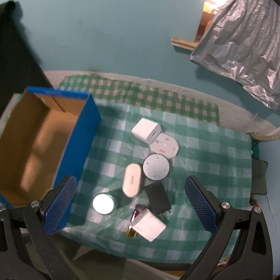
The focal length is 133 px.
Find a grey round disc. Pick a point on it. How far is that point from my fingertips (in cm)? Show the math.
Where the fingertips would meet: pixel (131, 176), depth ≈ 12.9 cm
Grey round disc: pixel (156, 167), depth ≈ 27.5 cm
Ahead = object depth - fingertip depth = 27.5 - 12.9 = 14.6 cm
Right of the fingertips ≈ 5.5 cm
Down from the fingertips ≈ 2.3 cm
Distance = √(ahead² + right² + down²) = √(14.6² + 5.5² + 2.3²) = 15.8 cm
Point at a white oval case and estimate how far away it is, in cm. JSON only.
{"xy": [132, 180], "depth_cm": 26.9}
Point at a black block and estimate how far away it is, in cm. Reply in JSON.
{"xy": [158, 198], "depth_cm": 24.0}
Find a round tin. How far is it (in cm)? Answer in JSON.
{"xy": [104, 203], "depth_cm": 21.7}
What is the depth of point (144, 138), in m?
0.287
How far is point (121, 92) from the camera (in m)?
0.784
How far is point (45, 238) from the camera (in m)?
0.041
